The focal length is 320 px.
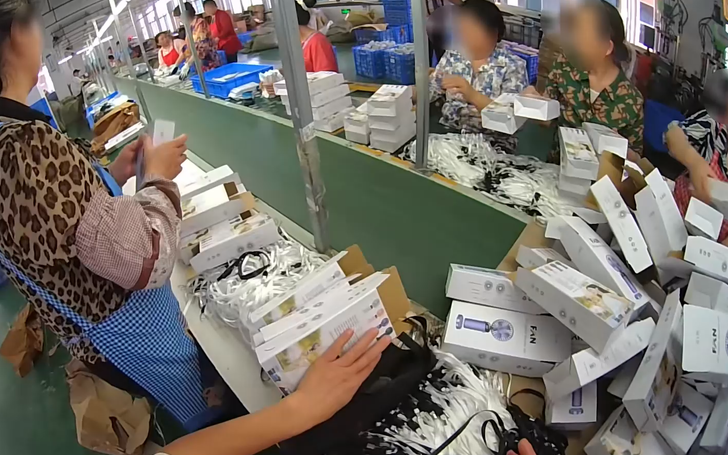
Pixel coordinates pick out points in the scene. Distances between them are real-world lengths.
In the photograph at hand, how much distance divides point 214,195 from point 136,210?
0.475 meters

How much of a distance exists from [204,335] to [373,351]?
1.351 feet

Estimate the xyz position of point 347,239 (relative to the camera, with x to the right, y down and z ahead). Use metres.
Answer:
(-0.061, 0.045, 1.193)

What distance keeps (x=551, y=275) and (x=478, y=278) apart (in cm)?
14.3

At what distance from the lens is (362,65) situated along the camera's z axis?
16.415 ft

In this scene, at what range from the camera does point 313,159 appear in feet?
1.967

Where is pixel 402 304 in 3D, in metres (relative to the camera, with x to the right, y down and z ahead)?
(0.068, 0.132, 0.538)

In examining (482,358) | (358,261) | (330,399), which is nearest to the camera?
(330,399)

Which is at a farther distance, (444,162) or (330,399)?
(444,162)

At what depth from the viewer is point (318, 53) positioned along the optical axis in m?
1.663

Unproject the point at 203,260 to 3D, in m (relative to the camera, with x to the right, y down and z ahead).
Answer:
(-0.373, 0.081, 0.672)

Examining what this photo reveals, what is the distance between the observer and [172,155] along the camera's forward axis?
0.538 m

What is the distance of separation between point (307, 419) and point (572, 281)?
45.7 cm

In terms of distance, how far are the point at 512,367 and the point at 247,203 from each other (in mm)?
773

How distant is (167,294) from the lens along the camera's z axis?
549 mm

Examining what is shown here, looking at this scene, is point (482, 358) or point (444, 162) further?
point (444, 162)

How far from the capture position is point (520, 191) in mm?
890

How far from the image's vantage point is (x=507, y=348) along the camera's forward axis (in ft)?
1.619

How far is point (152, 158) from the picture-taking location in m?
0.499

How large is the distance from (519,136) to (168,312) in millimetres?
2278

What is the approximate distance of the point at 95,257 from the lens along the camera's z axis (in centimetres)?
29.2

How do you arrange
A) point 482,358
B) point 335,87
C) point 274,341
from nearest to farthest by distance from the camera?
1. point 274,341
2. point 482,358
3. point 335,87
